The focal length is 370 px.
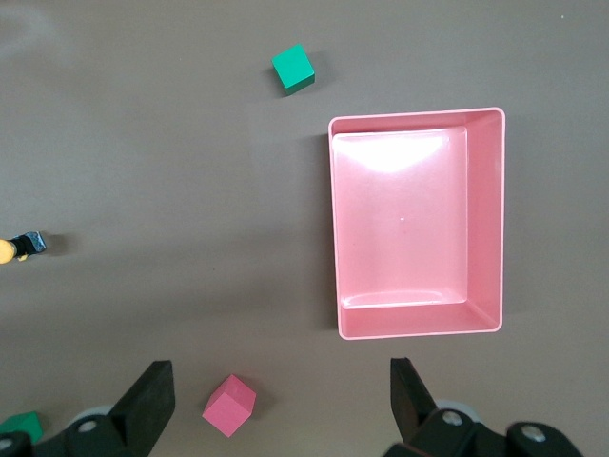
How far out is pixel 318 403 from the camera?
672 millimetres

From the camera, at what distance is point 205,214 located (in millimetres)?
626

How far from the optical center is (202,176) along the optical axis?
0.617 metres

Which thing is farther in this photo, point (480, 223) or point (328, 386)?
point (328, 386)

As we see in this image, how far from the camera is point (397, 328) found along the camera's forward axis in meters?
0.568

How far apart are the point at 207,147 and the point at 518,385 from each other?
0.689 meters

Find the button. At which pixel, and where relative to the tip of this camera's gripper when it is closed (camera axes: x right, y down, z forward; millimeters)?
[19, 248], offset (-448, -29, 418)

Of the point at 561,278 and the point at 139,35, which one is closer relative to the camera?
the point at 139,35

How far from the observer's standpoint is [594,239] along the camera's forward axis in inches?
24.27

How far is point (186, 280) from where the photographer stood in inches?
25.34

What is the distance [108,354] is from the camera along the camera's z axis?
0.667 metres

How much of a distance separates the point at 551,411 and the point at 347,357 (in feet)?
1.268

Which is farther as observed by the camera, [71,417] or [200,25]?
[71,417]

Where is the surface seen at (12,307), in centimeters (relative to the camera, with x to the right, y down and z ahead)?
(-52.9, 13.9, 65.7)

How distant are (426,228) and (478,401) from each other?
337 mm

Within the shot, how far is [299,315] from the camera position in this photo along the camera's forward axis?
25.53 inches

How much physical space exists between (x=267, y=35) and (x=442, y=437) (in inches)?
24.21

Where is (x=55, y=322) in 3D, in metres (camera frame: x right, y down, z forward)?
(-0.455, 0.167, 0.660)
